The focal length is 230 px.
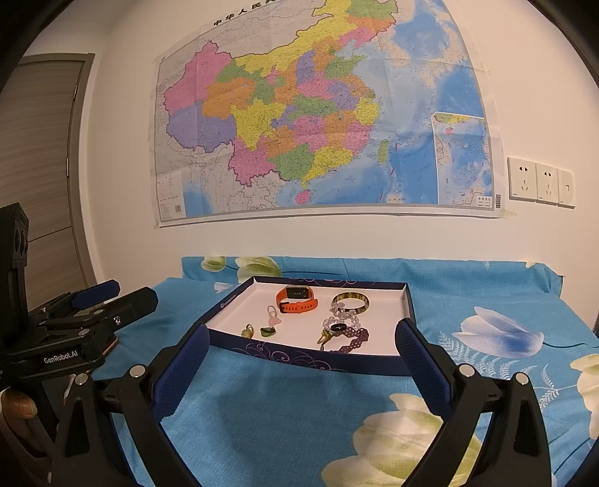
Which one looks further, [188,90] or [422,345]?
[188,90]

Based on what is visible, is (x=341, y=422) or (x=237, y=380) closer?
(x=341, y=422)

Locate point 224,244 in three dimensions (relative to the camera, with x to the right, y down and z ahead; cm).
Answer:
(-19.8, -3.9, 57.5)

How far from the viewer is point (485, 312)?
278 mm

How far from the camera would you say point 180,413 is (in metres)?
0.18

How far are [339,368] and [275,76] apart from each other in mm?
562

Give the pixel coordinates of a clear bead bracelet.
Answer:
(342, 316)

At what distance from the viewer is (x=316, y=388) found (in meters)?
0.22

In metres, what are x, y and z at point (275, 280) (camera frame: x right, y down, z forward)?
(-0.050, 0.042, 0.447)

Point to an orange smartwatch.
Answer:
(295, 299)

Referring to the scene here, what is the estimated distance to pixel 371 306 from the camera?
35.6 centimetres

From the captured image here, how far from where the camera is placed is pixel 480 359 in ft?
0.65

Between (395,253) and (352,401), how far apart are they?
1.059ft

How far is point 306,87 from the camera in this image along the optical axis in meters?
0.39

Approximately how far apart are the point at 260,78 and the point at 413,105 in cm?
34.2

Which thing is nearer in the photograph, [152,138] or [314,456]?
[314,456]

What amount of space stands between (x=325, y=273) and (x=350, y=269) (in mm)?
54

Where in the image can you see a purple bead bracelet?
(357, 336)

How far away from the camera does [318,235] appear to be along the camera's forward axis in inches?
19.11

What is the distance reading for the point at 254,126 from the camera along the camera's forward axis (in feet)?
1.48

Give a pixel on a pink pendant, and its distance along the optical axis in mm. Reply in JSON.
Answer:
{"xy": [275, 318], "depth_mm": 345}
